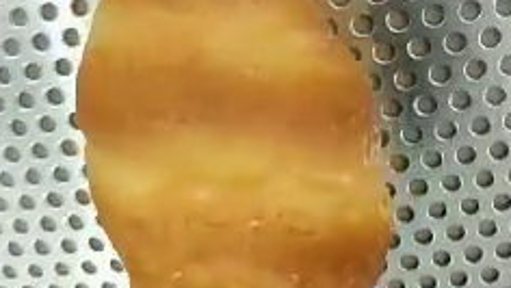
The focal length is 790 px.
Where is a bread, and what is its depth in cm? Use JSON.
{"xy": [224, 105], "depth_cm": 10.7}
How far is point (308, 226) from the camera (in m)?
0.106
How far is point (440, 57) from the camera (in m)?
0.175
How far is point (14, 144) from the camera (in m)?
0.194
